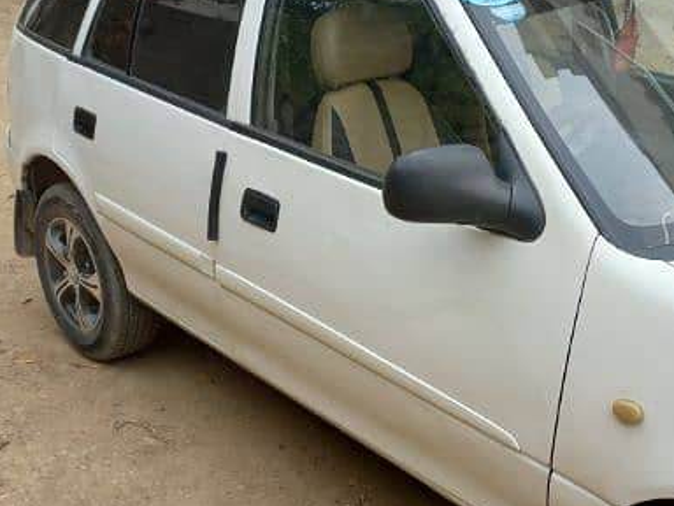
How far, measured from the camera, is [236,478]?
11.3ft

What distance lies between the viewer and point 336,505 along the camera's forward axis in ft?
10.7

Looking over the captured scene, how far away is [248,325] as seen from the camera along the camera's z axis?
3126 mm

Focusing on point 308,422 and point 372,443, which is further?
point 308,422

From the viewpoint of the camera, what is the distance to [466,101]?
2.42m

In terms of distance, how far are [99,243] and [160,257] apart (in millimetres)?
503

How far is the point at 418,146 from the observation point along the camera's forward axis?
2.60 m

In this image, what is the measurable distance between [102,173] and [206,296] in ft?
2.27

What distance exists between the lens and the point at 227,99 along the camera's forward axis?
307 cm

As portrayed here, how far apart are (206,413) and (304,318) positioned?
117cm

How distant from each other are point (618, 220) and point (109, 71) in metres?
2.14

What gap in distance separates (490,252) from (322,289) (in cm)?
63

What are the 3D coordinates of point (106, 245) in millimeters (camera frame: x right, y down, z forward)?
(-842, -27, 3810)

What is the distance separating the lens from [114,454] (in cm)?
362

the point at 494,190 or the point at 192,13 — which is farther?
the point at 192,13

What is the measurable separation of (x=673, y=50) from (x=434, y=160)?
1.01m

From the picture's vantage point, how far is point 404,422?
8.57ft

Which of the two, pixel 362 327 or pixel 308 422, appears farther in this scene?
pixel 308 422

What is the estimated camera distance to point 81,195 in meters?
3.89

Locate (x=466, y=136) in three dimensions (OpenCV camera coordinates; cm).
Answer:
(32, -29, 242)

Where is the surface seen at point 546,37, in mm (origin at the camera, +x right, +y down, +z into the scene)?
(520, -533, 2431)

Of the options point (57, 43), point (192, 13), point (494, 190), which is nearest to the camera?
point (494, 190)

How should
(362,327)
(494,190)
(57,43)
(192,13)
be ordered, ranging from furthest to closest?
(57,43), (192,13), (362,327), (494,190)
